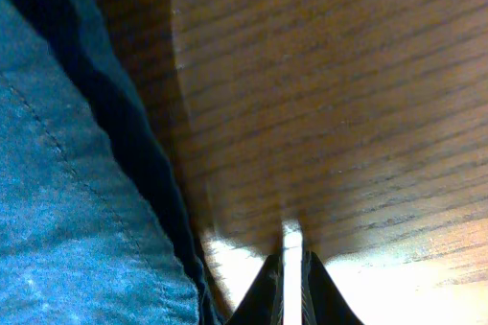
(1) Say whether the arm needs to shift left or right to align with the garment seen at (93, 277).
Solution: left
(2) Give the vertical distance between the gripper's pointing direction and the garment seen at (93, 277) in the hand-mounted camera view. Answer in mm. Leave out the unit. Use signs: + is up.
Solution: 5
